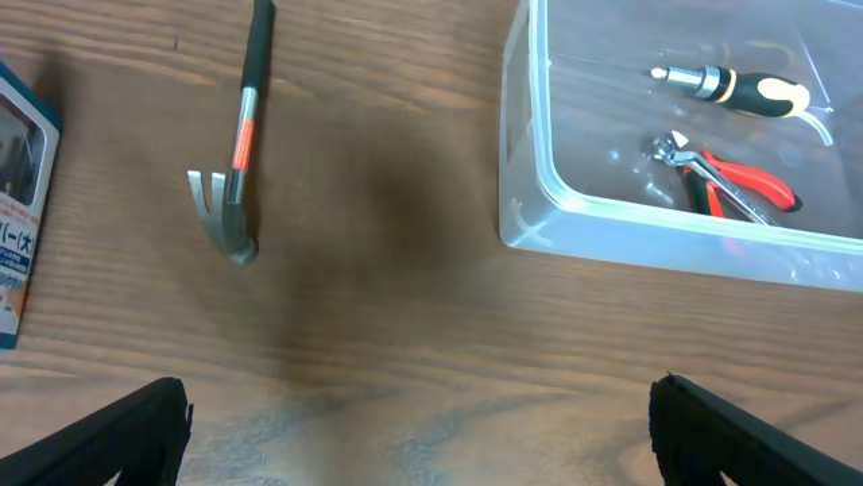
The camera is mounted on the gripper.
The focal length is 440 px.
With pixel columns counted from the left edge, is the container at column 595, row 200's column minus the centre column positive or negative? Positive
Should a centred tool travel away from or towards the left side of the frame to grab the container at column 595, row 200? Away from
